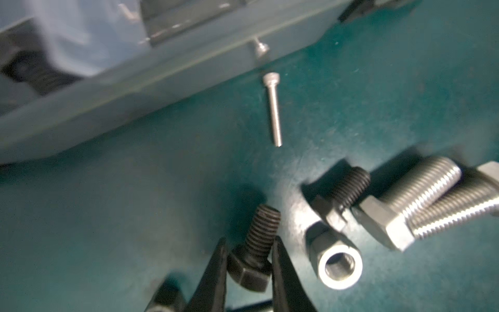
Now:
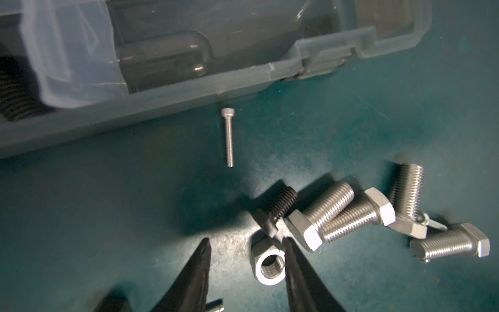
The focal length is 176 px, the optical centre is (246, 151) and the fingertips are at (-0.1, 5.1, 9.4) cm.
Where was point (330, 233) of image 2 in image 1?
[422, 226]
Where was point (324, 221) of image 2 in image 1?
[414, 211]
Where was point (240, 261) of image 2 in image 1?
[297, 257]
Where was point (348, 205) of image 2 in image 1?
[451, 188]
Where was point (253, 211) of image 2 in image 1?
[310, 199]
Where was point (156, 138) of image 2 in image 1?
[194, 120]
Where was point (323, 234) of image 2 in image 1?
[411, 227]
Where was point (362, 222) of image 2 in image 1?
[477, 212]
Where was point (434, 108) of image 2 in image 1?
out of view
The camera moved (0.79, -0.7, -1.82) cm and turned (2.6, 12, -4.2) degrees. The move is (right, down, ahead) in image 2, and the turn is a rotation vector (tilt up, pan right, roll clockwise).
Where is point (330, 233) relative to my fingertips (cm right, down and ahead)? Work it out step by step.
In image 1: (422, 226)
Lens distortion: small
With the camera's turn undone = (422, 226) rotated by (-2.6, -12, 4.2) degrees = (358, 233)
Parallax in x = 358 - 330 = 28 px
Pixels from centre = 358 - 246 = 112 px
Depth = (focal length * move right - pixels from centre * move ahead) / parallax = (176 * 0.79 - 112 * (-1.82)) / 28 = (139.04 - (-203.84)) / 28 = 342.88 / 28 = 12.2 cm
Right of the camera ~ 5.8 cm
Down from the camera ~ 5.3 cm
Offset = (right, down, depth) - fingertips = (5.8, 5.3, 12.2) - (-0.1, 5.1, 9.4) = (5.9, 0.2, 2.8) cm
Between the fingers? no
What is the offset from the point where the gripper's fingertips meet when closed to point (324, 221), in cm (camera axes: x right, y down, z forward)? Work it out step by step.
In image 1: (414, 211)
Lens distortion: small
With the camera's turn undone = (414, 211) rotated by (-2.6, -12, 4.2) degrees = (352, 220)
Parallax in x = 352 - 324 = 28 px
Pixels from centre = 352 - 246 = 106 px
Depth = (focal length * move right - pixels from centre * move ahead) / parallax = (176 * 0.79 - 106 * (-1.82)) / 28 = (139.04 - (-192.92)) / 28 = 331.96 / 28 = 11.9 cm
Right of the camera ~ 5.3 cm
Down from the camera ~ 4.5 cm
Offset = (right, down, depth) - fingertips = (5.3, 4.5, 11.9) - (-0.1, 5.1, 9.4) = (5.4, -0.6, 2.5) cm
Between the fingers? no
